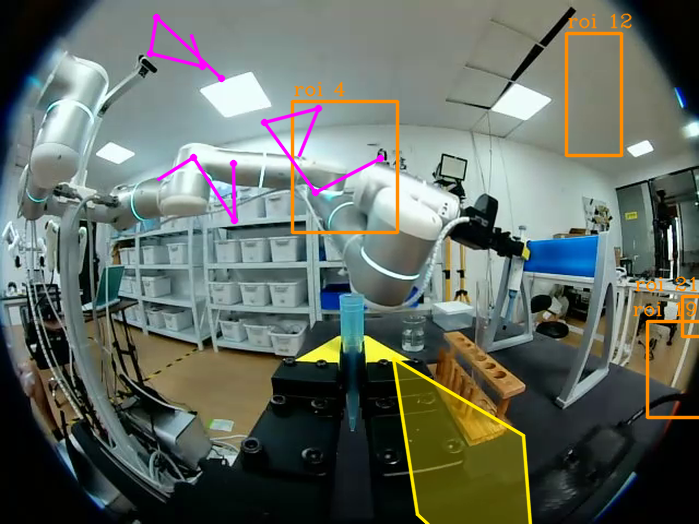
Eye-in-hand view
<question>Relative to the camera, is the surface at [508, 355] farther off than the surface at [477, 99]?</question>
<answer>No.</answer>
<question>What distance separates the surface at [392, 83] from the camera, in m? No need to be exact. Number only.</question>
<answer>1.8</answer>
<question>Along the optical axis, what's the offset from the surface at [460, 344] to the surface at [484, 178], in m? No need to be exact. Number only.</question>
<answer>2.2</answer>
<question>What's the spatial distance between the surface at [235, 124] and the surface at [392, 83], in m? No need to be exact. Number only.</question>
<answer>1.9</answer>
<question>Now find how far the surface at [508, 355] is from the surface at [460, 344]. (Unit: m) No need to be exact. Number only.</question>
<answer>0.2</answer>
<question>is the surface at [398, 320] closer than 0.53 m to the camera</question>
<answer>No.</answer>
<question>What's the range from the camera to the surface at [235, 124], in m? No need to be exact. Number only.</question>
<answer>2.3</answer>
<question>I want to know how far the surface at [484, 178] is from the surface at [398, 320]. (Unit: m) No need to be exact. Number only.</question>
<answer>2.6</answer>
